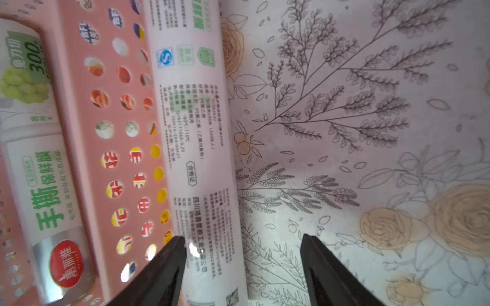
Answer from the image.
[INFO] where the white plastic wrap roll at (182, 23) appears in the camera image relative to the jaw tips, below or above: Above
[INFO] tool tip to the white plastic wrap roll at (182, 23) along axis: 2.0 inches
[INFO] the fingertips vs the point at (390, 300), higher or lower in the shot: Higher
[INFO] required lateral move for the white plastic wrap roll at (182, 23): Left
